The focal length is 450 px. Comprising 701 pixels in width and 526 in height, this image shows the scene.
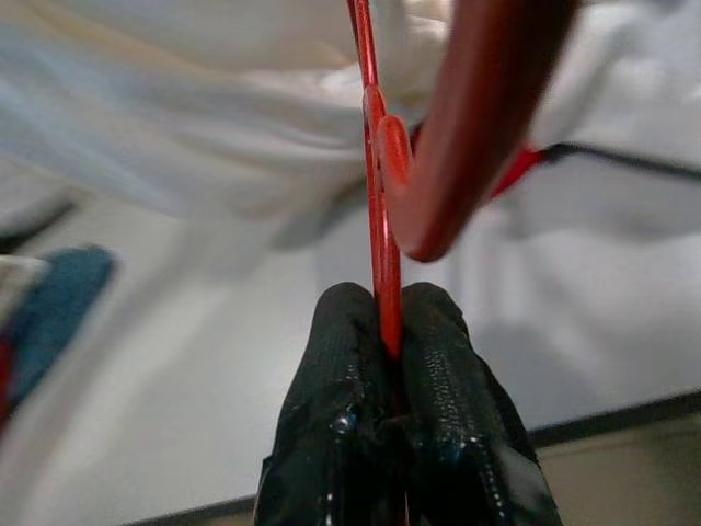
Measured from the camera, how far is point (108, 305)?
40.4cm

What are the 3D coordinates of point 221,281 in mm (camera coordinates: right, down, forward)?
(-90, 17, 317)

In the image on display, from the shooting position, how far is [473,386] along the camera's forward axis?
6.3 centimetres

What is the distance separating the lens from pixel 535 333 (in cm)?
16.0

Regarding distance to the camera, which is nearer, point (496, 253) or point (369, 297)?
point (369, 297)

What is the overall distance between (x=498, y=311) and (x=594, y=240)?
0.045 m

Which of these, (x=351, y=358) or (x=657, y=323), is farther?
(x=657, y=323)

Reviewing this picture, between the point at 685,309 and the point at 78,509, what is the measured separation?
0.989 feet

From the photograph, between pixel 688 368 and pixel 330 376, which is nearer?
pixel 330 376

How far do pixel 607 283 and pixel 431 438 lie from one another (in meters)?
0.127

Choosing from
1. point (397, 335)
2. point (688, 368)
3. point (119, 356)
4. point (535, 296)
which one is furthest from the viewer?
point (119, 356)

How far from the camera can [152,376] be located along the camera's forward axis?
28.9cm

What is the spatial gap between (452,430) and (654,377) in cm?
10.5

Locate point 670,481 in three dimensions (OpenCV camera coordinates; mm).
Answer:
(84, 58, 115)

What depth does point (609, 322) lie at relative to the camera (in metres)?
0.146

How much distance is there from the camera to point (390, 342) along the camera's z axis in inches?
2.88

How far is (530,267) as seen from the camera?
17.9 cm

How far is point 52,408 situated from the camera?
33.5 centimetres

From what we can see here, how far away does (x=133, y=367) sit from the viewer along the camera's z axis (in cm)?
31.0

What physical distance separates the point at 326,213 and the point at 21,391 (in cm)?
31.1

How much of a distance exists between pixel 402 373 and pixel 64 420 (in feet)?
1.100

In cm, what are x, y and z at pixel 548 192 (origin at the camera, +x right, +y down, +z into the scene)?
(9.0, -2.9, 19.8)

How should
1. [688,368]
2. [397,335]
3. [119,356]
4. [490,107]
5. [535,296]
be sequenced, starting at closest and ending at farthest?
[490,107] < [397,335] < [688,368] < [535,296] < [119,356]
